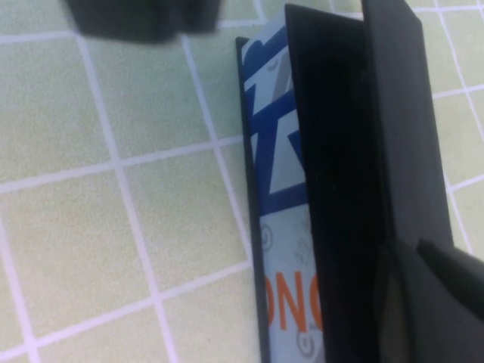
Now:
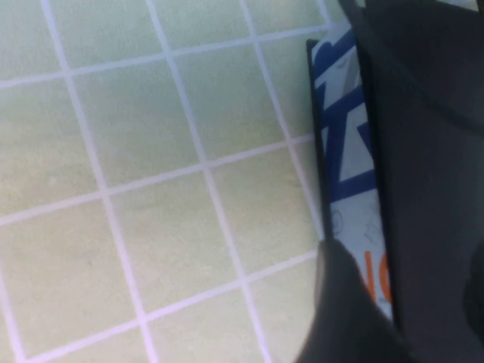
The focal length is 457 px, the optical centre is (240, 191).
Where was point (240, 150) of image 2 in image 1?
[159, 148]
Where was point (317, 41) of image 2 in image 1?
[247, 39]
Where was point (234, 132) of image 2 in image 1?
[153, 128]
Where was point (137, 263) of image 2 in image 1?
[26, 277]
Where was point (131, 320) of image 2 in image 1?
[15, 347]
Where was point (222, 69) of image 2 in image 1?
[142, 56]
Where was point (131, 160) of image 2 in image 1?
[25, 153]
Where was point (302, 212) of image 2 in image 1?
[226, 221]
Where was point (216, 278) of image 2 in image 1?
[125, 295]
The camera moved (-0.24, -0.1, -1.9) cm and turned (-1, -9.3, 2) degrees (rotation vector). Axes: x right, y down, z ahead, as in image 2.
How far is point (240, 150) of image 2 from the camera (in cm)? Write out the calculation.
In image 1: (159, 148)
Lens distortion: small
With the camera's turn undone = (159, 148) rotated by (1, 9.3, -2) degrees = (232, 142)
Disparity in x = 232 - 240 = -8 px, too small to triangulate
Depth by eye ≈ 18.4 cm
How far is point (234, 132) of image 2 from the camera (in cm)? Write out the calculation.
In image 1: (153, 128)
Lens distortion: small
With the camera's turn undone = (153, 128) rotated by (1, 9.3, -2) degrees = (226, 123)
Disparity in y = 123 - 132 = -9 px, too small to triangulate
Depth by eye ≈ 18.5 cm
